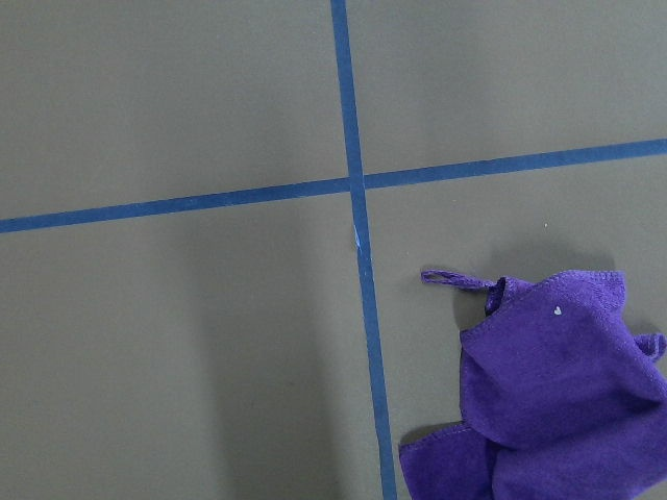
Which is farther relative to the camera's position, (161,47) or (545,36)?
(161,47)

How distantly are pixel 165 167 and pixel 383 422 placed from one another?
24.2 centimetres

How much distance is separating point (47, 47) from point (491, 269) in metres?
0.36

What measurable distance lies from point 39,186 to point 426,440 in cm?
33.9

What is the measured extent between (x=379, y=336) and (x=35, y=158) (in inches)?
11.25

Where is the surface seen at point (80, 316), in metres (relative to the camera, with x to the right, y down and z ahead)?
(-0.191, 0.051, 0.362)

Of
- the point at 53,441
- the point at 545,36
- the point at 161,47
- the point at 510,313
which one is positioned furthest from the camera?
the point at 53,441

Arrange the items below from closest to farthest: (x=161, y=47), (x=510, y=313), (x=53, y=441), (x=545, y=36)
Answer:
1. (x=510, y=313)
2. (x=545, y=36)
3. (x=161, y=47)
4. (x=53, y=441)

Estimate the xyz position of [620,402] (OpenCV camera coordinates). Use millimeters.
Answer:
(176, 95, 296)

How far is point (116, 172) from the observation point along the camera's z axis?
353mm

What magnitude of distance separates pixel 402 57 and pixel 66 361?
33.3 centimetres

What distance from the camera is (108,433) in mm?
366

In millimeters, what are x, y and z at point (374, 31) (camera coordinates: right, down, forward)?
(27, -149, 330)

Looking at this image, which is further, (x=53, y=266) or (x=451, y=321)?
(x=53, y=266)

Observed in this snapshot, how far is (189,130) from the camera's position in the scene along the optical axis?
34.6 cm

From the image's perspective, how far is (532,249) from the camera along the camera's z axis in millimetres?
330

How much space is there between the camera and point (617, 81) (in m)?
0.32

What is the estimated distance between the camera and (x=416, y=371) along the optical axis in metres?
0.34

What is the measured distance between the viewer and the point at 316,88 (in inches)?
13.23

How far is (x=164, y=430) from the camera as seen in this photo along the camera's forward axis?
0.36m

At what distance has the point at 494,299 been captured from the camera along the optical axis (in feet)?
1.05

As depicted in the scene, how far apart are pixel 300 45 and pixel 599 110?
20.7cm

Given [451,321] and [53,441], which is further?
[53,441]
